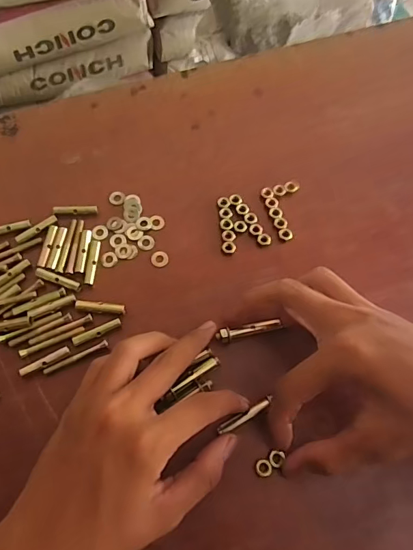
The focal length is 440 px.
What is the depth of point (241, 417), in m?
0.286
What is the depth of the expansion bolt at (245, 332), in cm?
31.4
